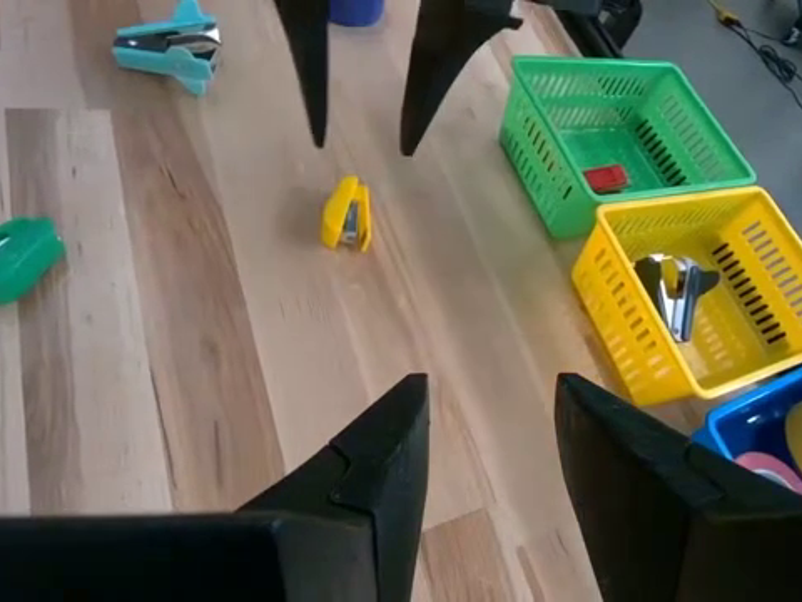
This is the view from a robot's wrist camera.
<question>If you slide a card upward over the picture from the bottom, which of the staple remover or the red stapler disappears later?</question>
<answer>the red stapler</answer>
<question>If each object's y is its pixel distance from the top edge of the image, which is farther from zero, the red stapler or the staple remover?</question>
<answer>the staple remover</answer>
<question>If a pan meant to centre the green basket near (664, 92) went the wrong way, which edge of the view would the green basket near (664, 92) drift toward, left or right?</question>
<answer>right</answer>
